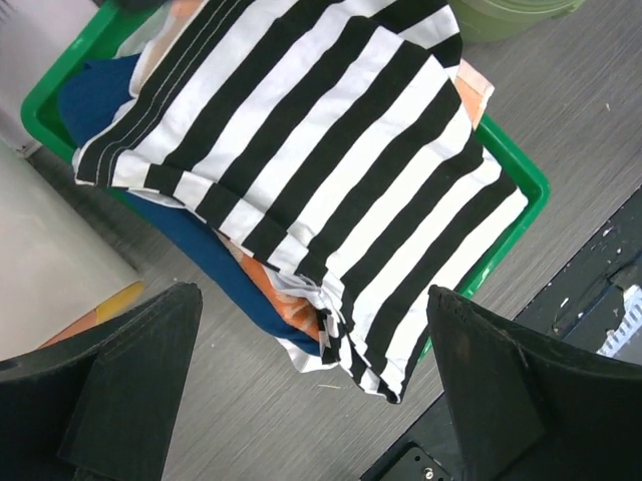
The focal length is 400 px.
Would moving the gripper 300 mm in its pointing direction leave it still before the striped cloth at 331,170? (yes/no)
=> No
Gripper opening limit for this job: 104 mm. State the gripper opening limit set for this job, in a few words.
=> 104 mm
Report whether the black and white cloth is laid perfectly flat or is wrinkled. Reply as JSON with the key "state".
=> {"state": "wrinkled"}
Relative to my gripper, is the striped cloth at 331,170 on the left or the right?
=> right
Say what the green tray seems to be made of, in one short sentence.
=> The green tray seems to be made of plastic.
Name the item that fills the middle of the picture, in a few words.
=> a black and white striped cloth
